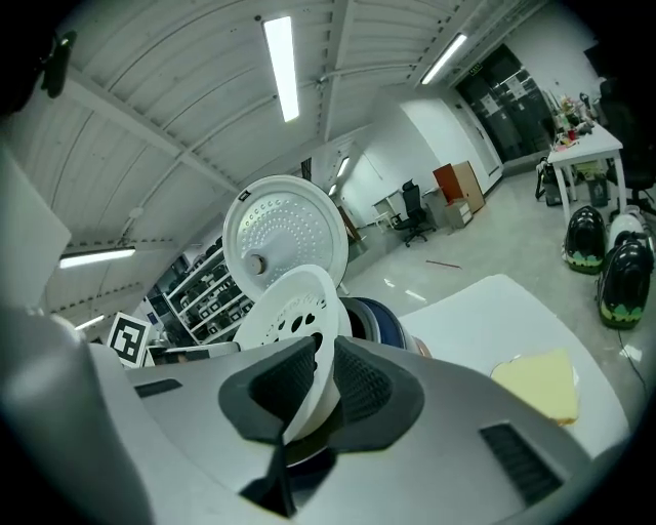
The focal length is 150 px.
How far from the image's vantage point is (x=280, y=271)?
0.302 m

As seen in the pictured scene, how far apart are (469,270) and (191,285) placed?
459.6 cm

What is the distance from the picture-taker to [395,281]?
204.3cm

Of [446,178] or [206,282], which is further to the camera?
[206,282]

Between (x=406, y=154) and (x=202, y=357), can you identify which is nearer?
(x=202, y=357)

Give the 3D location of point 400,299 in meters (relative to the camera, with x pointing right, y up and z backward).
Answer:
(0.858, -0.462, -1.643)

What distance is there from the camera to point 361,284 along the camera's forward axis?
2.642m

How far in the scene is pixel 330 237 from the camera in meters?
0.267

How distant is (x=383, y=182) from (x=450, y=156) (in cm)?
178.9

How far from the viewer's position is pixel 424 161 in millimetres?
2289

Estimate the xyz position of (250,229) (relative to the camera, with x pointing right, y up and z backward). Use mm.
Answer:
(-152, 62, -295)

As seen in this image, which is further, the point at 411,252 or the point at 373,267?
the point at 373,267

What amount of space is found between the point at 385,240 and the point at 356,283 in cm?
118.2

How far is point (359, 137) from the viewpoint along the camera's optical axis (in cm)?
331.1

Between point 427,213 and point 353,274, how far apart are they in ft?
6.269

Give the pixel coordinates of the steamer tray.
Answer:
(306,287)

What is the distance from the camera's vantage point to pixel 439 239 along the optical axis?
2.182 m

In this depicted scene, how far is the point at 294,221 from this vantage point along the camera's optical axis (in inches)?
10.86
